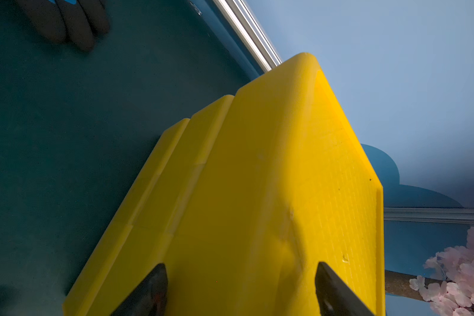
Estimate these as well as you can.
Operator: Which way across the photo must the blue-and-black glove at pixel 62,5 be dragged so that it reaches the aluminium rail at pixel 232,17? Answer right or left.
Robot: Right.
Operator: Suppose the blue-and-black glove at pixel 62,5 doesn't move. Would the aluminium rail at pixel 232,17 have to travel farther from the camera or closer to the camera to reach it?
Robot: Closer.
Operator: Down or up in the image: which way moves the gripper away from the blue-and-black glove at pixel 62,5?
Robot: Down.
